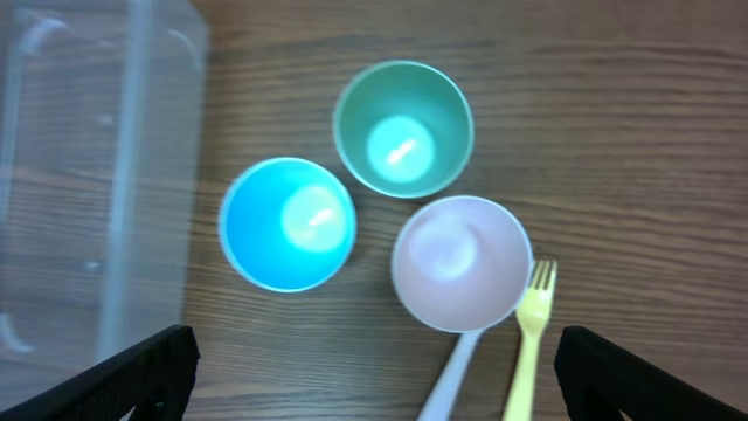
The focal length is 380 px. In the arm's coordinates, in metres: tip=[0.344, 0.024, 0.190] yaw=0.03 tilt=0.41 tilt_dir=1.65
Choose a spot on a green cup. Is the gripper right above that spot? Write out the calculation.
Green cup: at (403, 116)
Going straight down, the gripper lands at: (376, 248)
Error right in the picture ≈ 0.019 m
Error up in the picture ≈ 0.101 m
Picture right, in the arm's axes = (cos(yaw), sin(yaw)) = (cos(0.03), sin(0.03)) = (1.000, 0.030)
Picture up, in the arm's axes = (-sin(yaw), cos(yaw)) = (-0.030, 1.000)
Move = error right × picture right + error up × picture up = 0.019 × (1.000, 0.030) + 0.101 × (-0.030, 1.000) = (0.016, 0.102) m
Target = tip + move = (0.344, 0.024) + (0.016, 0.102) = (0.360, 0.126) m
Distance to move = √(0.016² + 0.102²) = 0.103 m
Lined up (within 0.02 m)? 0.103 ≥ 0.02, so no
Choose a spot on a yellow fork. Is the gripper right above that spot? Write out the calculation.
Yellow fork: at (533, 310)
Going straight down, the gripper lands at: (376, 248)
Error right in the picture ≈ 0.117 m
Error up in the picture ≈ -0.044 m
Picture right, in the arm's axes = (cos(yaw), sin(yaw)) = (cos(0.03), sin(0.03)) = (1.000, 0.030)
Picture up, in the arm's axes = (-sin(yaw), cos(yaw)) = (-0.030, 1.000)
Move = error right × picture right + error up × picture up = 0.117 × (1.000, 0.030) + (-0.044) × (-0.030, 1.000) = (0.118, -0.040) m
Target = tip + move = (0.344, 0.024) + (0.118, -0.040) = (0.462, -0.016) m
Distance to move = √(0.118² + (-0.040)²) = 0.125 m
Lined up (within 0.02 m)? 0.125 ≥ 0.02, so no
